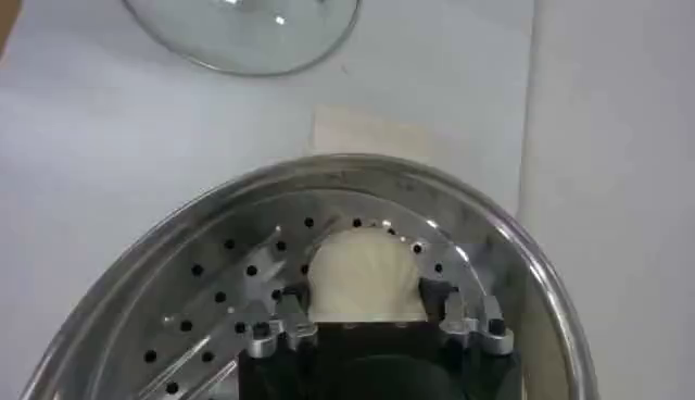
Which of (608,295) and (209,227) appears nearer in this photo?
(209,227)

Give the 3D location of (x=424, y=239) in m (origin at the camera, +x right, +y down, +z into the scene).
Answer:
(0.054, 0.025, 0.260)

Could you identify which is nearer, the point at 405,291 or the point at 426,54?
the point at 405,291

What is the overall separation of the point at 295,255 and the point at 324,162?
0.084 m

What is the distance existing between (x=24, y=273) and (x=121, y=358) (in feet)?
0.644

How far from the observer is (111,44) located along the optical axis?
1.160ft

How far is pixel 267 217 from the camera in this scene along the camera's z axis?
23.6 cm

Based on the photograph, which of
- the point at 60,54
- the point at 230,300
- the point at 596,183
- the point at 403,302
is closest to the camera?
the point at 403,302

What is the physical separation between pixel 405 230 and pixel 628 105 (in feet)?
1.280

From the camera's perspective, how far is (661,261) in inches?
18.67

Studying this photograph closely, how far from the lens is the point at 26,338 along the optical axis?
30.6cm

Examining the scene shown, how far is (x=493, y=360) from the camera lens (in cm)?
12.2

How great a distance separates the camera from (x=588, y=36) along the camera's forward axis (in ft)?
1.476

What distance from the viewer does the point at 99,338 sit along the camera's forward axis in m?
0.185

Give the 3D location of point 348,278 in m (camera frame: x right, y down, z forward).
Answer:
(-0.001, 0.043, 0.206)

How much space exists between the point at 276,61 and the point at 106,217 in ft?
0.781

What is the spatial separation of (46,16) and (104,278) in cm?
34.9

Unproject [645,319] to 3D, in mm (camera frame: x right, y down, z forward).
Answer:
(404, 155, 478)

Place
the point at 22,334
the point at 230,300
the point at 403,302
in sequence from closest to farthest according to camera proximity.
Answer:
the point at 403,302 → the point at 230,300 → the point at 22,334

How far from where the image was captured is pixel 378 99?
0.437 meters

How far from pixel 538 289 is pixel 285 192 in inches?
6.69

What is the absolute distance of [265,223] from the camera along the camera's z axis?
23.5 centimetres

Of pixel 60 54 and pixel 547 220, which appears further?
pixel 547 220
